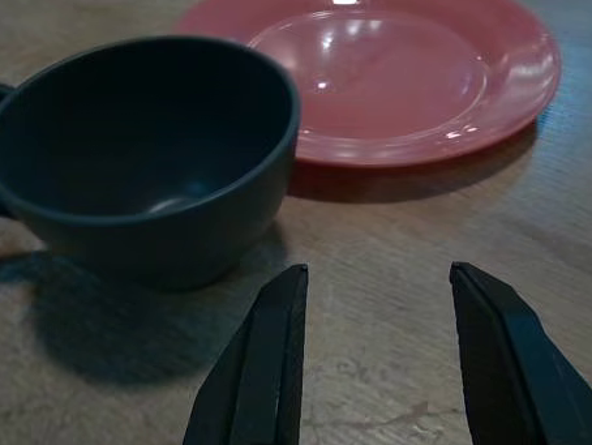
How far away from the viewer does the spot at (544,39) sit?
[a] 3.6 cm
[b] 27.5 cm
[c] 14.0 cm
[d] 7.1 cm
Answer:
b
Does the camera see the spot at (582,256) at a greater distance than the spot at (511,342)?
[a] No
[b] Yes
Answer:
b
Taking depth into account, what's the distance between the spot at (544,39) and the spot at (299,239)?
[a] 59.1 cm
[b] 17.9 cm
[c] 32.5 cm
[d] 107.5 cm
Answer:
b
